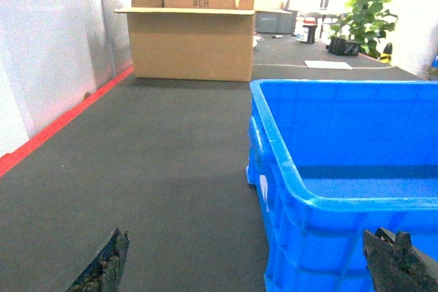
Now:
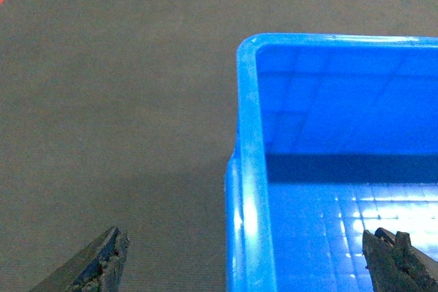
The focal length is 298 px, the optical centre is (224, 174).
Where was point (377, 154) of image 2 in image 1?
[345, 165]
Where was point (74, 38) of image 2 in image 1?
[134, 121]
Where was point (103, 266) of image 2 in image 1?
on the gripper
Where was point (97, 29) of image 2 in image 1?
[149, 117]
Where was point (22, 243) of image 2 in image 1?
[106, 208]
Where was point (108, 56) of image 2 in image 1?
[158, 128]
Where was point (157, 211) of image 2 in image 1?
[198, 193]
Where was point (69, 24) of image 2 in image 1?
[131, 115]
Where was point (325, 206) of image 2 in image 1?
[313, 189]
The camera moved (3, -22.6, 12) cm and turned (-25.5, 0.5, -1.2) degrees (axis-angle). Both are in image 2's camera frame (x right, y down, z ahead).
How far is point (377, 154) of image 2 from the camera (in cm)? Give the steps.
Same point in image 1: (345, 165)
Lens distortion: small
Corrected for the turn = (345, 165) rotated by (25.5, -0.5, 1.2) degrees = (358, 24)
Shift in y = 24 − 154 = -130 px
Pixels from centre = 24 − 174 = -150 px
Depth = (focal length × move down − pixels from centre × move ahead) / shift = (298 × (-22.6) − (-150) × 12) / (-130) = (-6734.8 − (-1800)) / (-130) = -4934.8 / (-130) = 38.0 cm
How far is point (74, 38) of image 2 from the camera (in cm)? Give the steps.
Same point in image 1: (134, 121)
Lens distortion: small
Corrected for the turn = (134, 121) rotated by (25.5, -0.5, 1.2) degrees = (115, -42)
Shift in y = -42 − 38 = -80 px
Pixels from centre = -42 − 174 = -216 px
Depth = (focal length × move down − pixels from centre × move ahead) / shift = (298 × (-22.6) − (-216) × 12) / (-80) = (-6734.8 − (-2592)) / (-80) = -4142.8 / (-80) = 51.8 cm
